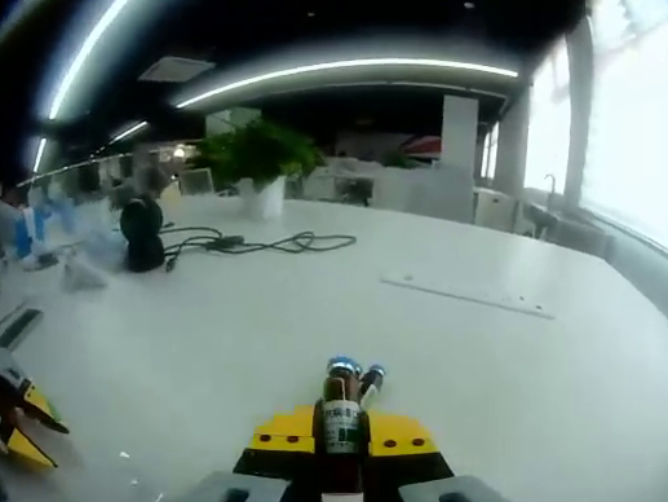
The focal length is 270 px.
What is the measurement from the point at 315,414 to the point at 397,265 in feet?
1.382

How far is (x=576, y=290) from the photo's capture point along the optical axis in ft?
1.304

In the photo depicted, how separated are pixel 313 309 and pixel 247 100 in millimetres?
5658

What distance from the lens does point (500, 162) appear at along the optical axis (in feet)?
12.628

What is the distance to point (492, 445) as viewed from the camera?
0.468 ft

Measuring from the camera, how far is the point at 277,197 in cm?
84.1

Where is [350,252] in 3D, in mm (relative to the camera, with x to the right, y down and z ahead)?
(34, 4, 552)

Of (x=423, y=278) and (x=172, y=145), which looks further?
(x=172, y=145)

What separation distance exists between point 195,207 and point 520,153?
405.7 cm

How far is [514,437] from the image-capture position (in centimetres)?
14.4

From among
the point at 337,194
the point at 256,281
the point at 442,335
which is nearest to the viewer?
the point at 442,335

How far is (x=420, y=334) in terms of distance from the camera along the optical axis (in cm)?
29.3

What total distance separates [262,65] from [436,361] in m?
4.726

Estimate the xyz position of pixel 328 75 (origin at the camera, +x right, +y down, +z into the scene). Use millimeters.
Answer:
(-126, -2975, 3913)

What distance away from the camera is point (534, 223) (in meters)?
1.632

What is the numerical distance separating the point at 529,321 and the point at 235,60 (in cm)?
474.3

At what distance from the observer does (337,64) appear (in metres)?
3.473

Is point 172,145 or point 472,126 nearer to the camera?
point 472,126

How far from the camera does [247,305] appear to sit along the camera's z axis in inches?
13.65

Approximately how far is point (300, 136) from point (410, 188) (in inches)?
49.64

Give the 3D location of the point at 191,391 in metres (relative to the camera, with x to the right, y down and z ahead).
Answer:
(-0.131, 0.123, 0.198)

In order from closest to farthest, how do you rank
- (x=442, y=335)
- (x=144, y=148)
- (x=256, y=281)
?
(x=442, y=335)
(x=256, y=281)
(x=144, y=148)

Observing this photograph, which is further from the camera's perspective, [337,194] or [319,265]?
[337,194]
